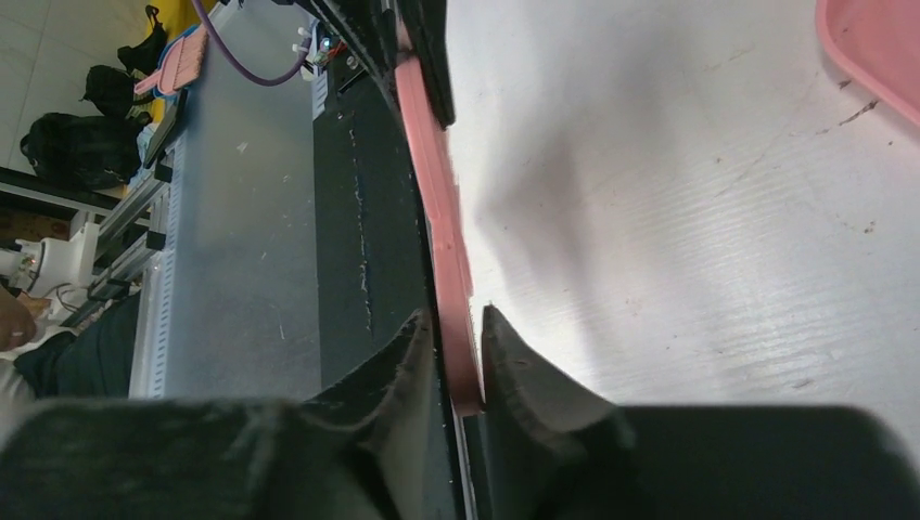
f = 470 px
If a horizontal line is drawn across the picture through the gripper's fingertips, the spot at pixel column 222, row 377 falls below it.
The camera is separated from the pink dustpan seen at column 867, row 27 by 0.218m.
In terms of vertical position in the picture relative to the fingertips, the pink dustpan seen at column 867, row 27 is further up.
